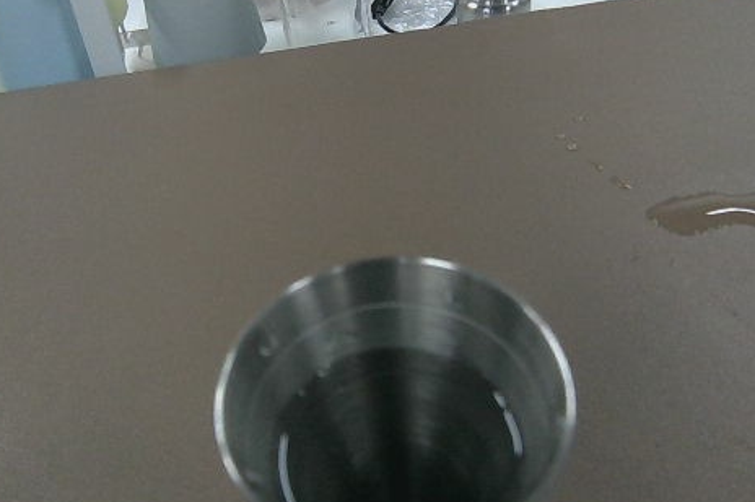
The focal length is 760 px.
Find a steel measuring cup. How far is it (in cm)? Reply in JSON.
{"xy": [396, 421], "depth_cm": 13.3}
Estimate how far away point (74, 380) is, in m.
0.257
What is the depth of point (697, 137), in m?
0.323
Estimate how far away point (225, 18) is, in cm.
46.4
